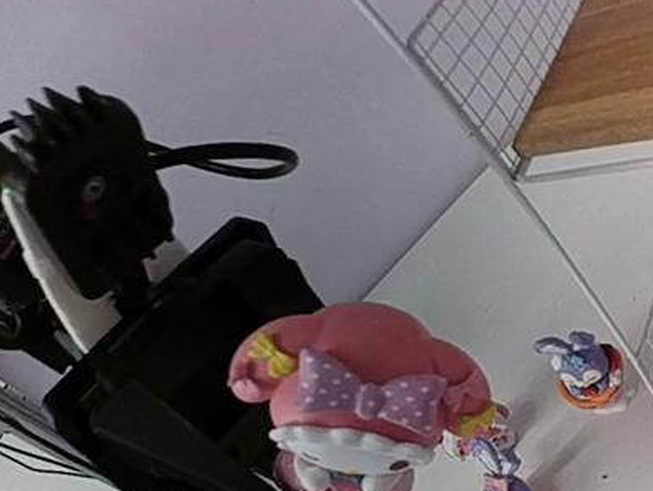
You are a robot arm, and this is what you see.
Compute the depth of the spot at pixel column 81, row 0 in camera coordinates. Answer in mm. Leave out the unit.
533

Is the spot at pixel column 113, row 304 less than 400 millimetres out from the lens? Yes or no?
yes

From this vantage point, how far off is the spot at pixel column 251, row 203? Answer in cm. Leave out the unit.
66.4

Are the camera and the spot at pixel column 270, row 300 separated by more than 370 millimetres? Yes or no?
no

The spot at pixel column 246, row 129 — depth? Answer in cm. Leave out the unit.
63.4

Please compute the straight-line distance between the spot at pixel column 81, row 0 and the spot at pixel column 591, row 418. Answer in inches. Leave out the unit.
24.3

